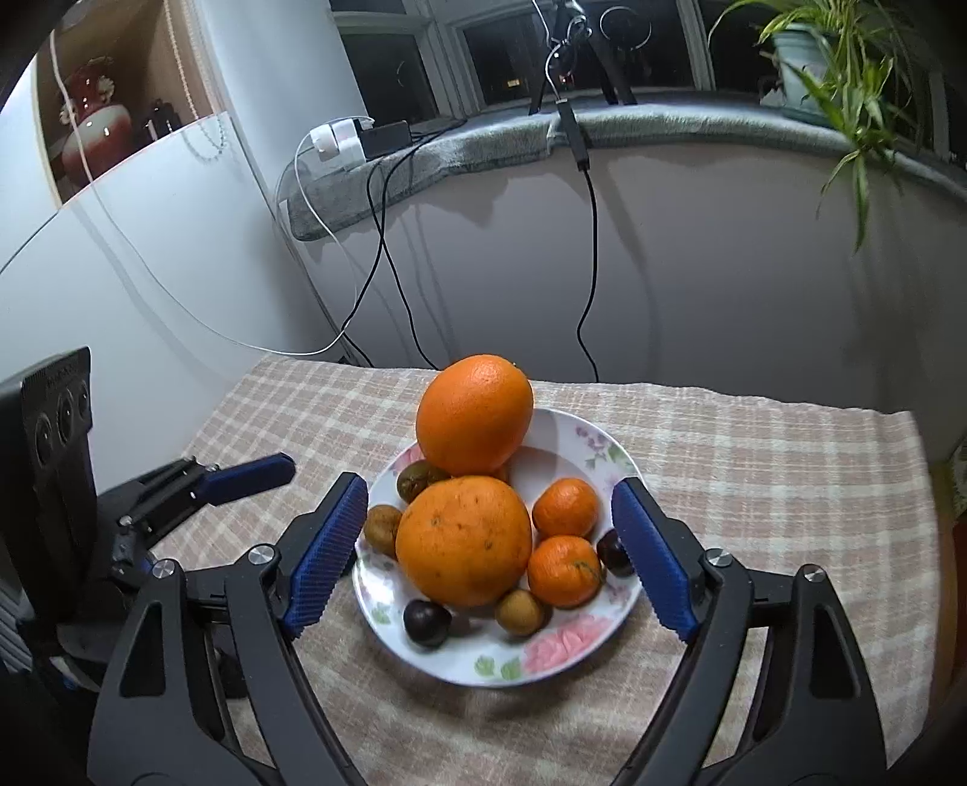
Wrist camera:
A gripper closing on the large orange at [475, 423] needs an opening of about 6.2 centimetres.
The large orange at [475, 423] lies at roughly 19.3 centimetres from the camera.
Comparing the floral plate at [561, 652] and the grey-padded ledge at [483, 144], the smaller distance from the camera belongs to the floral plate.
